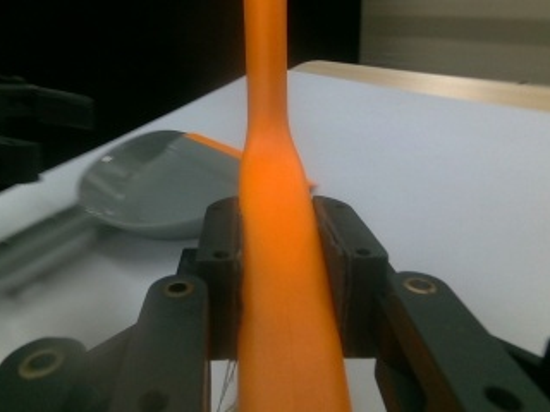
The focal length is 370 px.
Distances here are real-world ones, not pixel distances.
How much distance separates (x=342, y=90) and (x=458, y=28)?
109.0 cm

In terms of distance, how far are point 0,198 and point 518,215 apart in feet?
1.477

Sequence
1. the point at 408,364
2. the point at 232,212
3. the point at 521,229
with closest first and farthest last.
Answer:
the point at 408,364 → the point at 232,212 → the point at 521,229

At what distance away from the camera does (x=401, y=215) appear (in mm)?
258

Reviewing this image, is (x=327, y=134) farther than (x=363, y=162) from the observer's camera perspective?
Yes

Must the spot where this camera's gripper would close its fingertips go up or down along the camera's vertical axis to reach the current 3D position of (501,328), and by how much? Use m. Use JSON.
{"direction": "down", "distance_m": 0.050}

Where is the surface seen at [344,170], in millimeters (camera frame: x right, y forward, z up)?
(56, 309, 29)

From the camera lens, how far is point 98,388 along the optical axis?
5.8 centimetres

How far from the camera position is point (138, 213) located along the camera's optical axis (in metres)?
0.300

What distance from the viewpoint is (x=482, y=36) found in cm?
125.8

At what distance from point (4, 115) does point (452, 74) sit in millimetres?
1446

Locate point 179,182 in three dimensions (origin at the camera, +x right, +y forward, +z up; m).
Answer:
(-0.086, 0.330, 0.021)

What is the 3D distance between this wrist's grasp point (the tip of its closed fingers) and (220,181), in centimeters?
21.4

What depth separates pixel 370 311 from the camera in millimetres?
79

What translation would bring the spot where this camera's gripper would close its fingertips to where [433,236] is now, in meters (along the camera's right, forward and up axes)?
(0.099, 0.126, -0.010)

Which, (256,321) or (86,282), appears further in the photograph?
(86,282)

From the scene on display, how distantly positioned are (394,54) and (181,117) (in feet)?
4.068

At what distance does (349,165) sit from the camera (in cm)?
31.4

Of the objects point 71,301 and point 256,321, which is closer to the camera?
point 256,321

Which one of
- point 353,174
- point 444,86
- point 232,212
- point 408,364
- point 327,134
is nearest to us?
point 408,364

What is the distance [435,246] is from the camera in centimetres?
23.2

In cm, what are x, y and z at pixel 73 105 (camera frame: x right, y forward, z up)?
(-14.4, 25.2, 7.2)

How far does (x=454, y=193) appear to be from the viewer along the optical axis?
10.56 inches

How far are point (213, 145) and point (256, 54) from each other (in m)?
0.266

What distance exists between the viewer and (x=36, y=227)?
24.4cm

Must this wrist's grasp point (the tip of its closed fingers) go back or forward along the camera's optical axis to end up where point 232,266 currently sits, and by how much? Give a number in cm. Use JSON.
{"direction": "back", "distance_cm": 3.7}

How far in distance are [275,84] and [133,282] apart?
0.605ft
